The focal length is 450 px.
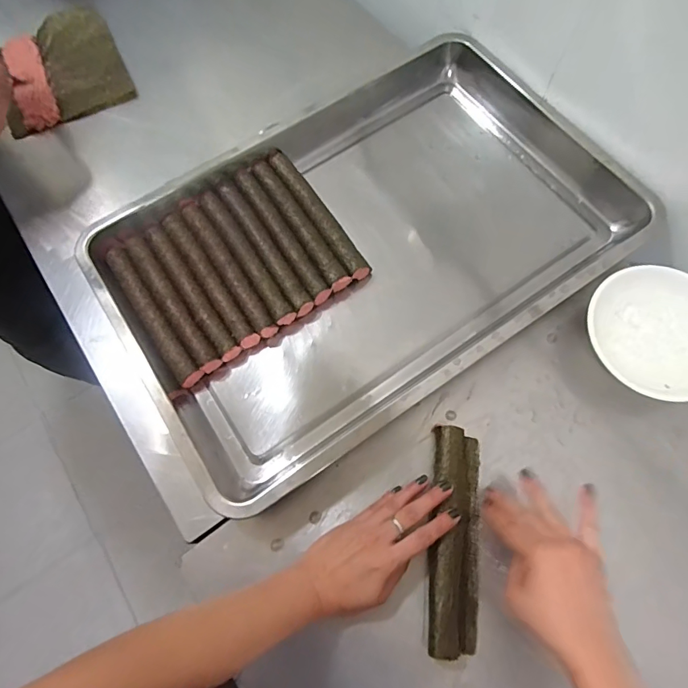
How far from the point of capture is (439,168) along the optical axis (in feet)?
1.994

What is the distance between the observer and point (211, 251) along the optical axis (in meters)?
0.539

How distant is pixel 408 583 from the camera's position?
1.431 ft

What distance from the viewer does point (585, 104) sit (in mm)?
544

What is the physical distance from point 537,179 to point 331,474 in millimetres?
454

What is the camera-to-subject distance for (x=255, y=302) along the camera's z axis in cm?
51.7

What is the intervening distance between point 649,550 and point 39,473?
1.447 meters

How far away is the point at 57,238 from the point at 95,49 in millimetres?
317

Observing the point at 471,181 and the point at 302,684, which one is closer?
the point at 302,684

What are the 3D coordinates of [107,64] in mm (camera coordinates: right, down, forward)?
(-350, -413, 670)

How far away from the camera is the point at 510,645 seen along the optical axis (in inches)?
16.61

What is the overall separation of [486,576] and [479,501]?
68mm

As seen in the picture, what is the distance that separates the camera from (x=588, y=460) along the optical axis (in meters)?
0.478

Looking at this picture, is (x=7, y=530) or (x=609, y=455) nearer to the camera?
(x=609, y=455)

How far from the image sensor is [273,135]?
584mm

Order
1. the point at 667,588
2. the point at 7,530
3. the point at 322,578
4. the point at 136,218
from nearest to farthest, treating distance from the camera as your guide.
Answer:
1. the point at 322,578
2. the point at 667,588
3. the point at 136,218
4. the point at 7,530

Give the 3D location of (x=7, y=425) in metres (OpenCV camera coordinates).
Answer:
(-0.951, 0.229, 1.282)

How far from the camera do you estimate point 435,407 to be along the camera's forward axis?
494mm

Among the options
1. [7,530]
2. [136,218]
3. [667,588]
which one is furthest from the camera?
[7,530]

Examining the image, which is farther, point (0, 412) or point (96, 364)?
point (0, 412)

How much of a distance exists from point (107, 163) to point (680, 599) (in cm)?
84.5

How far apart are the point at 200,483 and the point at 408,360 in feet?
0.816

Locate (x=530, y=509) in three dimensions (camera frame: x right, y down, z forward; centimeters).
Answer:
(17.0, 15.0, 41.3)
